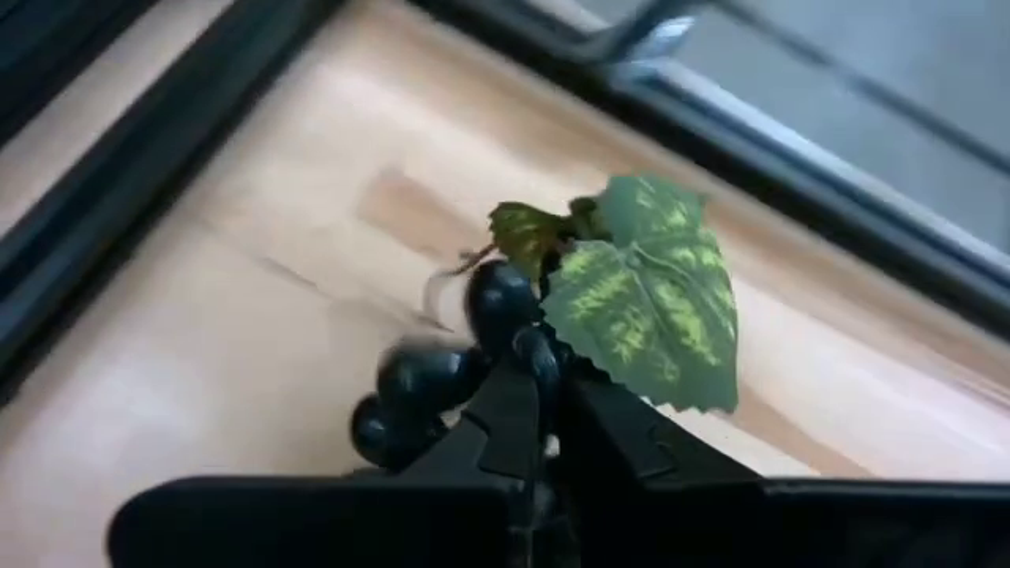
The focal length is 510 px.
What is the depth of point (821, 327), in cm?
21.7
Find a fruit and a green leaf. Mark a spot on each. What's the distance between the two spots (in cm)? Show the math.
Fruit: at (499, 302), depth ≈ 10.9 cm
Green leaf: at (639, 308), depth ≈ 9.7 cm
Offset across the image ≈ 2.7 cm
Depth offset = 10.9 − 9.7 = 1.2 cm
Total distance = √(offset across the image² + depth offset²) = √(2.7² + 1.2²) = 3.0 cm
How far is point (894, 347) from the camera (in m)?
0.220
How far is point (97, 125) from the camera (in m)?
0.172
